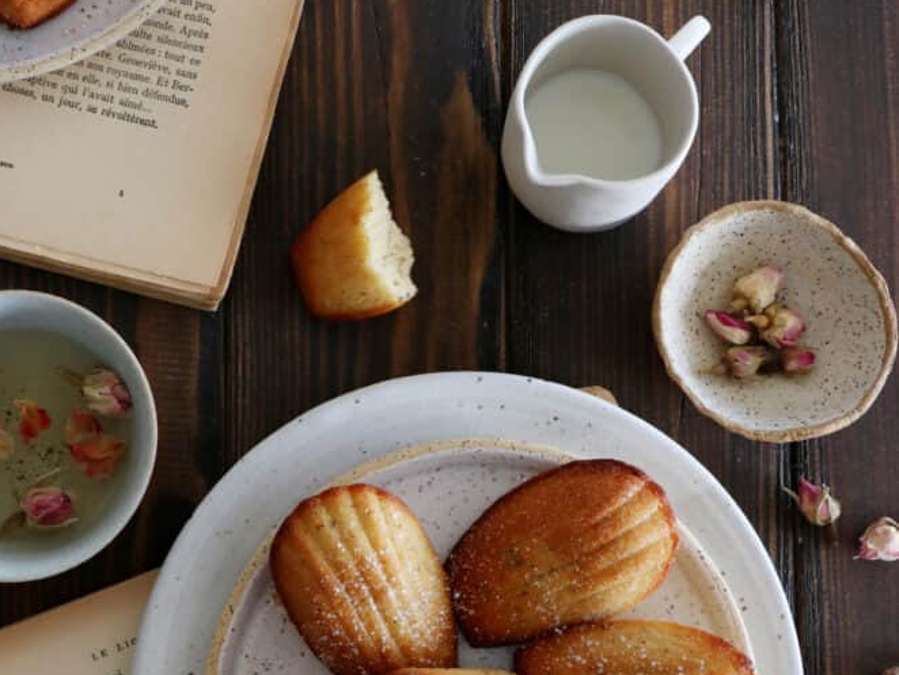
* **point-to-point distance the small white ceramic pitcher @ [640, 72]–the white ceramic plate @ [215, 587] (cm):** 21.5
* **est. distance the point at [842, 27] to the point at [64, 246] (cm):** 27.8
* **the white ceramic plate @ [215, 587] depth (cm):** 65.2
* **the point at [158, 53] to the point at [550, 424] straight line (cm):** 17.6
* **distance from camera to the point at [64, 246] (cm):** 67.9
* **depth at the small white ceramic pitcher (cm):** 68.6
